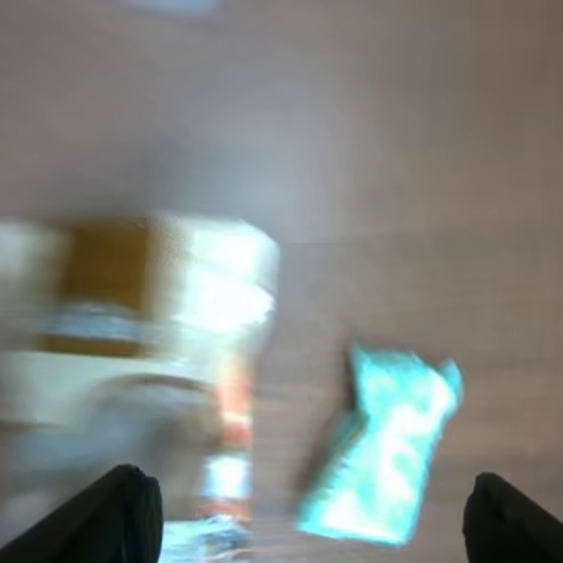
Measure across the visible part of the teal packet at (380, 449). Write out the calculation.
Actual size ~ 12.4 cm
Edge pixels: (352, 538), (412, 352)
Size in pixels = sqrt((412 - 352)**2 + (538 - 352)**2) = 195 px
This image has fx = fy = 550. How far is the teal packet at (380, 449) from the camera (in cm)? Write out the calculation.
Distance = focal length * actual size / size in pixels = 550 * 12.4 / 195 = 35.0 cm
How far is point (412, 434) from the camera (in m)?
0.354
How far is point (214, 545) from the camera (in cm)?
27.1
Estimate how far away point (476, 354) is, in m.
0.387
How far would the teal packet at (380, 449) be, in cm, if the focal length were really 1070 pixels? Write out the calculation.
Distance = focal length * actual size / size in pixels = 1070 * 12.4 / 195 = 68.0 cm
